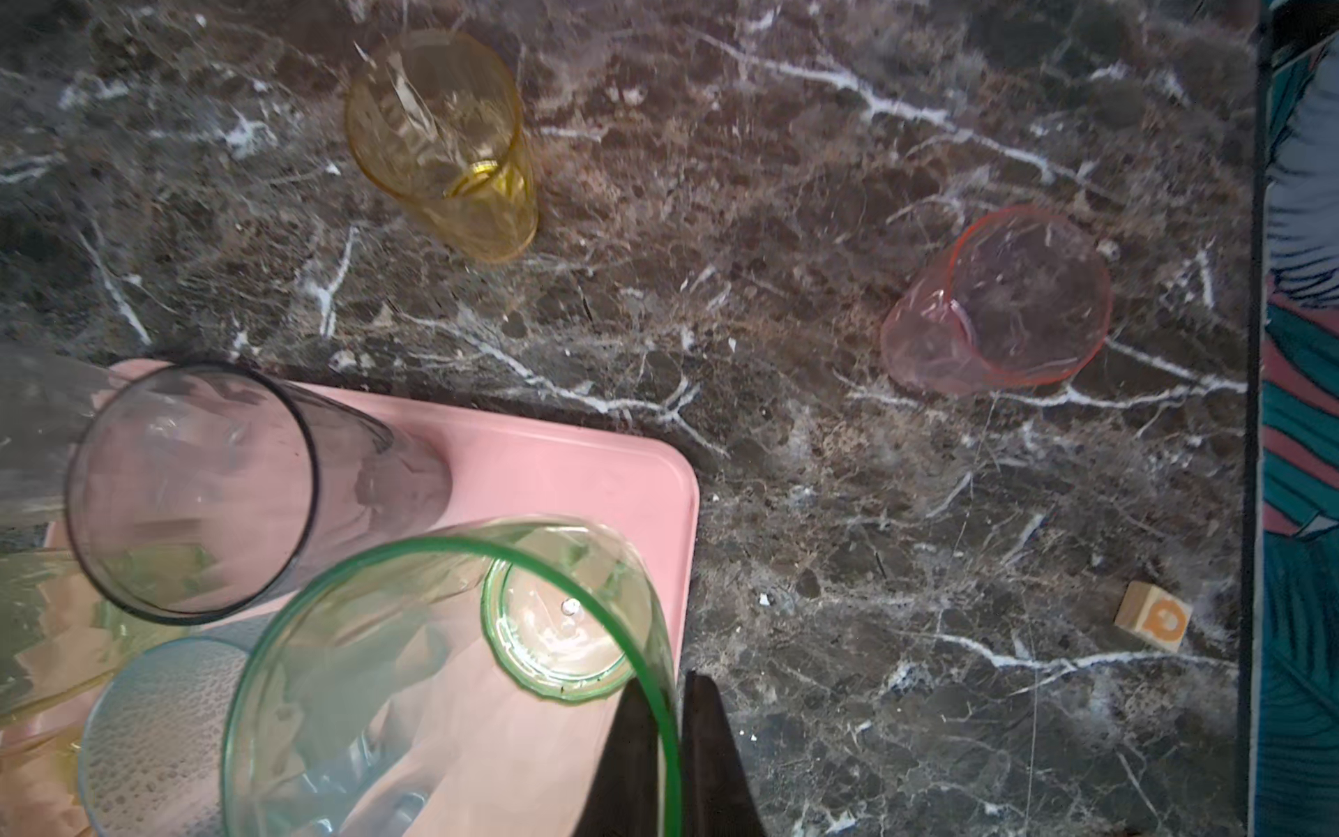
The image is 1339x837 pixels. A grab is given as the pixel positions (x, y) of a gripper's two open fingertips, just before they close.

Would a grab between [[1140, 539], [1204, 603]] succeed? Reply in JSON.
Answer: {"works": false, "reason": "misses"}

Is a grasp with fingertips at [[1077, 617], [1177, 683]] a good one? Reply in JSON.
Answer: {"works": false, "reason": "slips"}

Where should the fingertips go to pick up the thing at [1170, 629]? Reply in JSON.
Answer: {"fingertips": [[1097, 591], [1190, 640]]}

